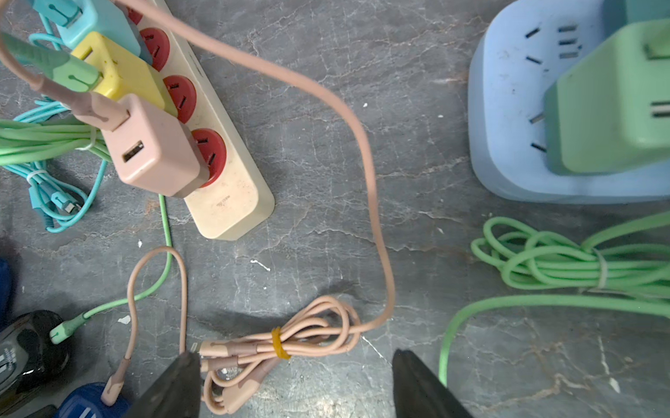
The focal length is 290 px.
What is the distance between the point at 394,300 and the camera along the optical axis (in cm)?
18.2

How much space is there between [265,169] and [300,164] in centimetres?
2.6

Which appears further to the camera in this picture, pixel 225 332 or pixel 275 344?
pixel 225 332

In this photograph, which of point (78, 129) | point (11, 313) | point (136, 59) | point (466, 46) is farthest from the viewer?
point (11, 313)

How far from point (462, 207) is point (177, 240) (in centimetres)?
19.5

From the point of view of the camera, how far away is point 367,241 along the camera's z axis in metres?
0.19

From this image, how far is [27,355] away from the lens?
17.9cm

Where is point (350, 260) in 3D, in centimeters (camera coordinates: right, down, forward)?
(0.9, 3.0, 18.8)

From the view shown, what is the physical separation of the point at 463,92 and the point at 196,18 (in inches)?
8.30

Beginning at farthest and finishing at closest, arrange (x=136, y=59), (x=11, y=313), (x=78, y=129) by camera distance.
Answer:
(x=11, y=313), (x=136, y=59), (x=78, y=129)

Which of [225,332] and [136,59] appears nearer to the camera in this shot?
[136,59]

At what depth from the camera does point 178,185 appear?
15.1 cm

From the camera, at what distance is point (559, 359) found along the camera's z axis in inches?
6.70

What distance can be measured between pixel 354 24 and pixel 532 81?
0.11m

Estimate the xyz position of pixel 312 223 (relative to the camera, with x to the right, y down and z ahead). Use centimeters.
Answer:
(-1.6, 0.9, 19.3)

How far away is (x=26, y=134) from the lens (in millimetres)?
109

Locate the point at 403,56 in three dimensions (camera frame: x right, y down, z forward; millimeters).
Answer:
(44, -94, 197)

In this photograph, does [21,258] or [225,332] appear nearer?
[225,332]

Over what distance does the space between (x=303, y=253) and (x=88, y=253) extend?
7.17 inches

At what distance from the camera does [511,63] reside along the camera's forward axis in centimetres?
15.9

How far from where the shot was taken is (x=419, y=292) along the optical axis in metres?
0.18

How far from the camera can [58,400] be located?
0.20 metres

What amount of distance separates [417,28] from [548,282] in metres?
0.16
